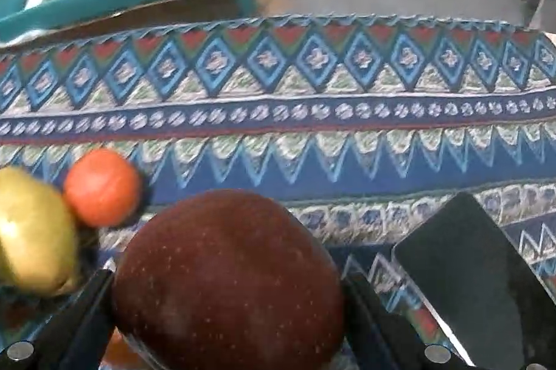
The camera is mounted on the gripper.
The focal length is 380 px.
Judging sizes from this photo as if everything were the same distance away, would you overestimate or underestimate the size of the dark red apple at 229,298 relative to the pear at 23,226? Overestimate
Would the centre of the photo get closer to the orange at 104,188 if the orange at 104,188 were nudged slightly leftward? No
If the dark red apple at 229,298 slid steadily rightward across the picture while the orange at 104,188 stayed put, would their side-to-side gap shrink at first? No
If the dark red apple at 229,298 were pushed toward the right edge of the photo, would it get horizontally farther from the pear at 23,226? Yes
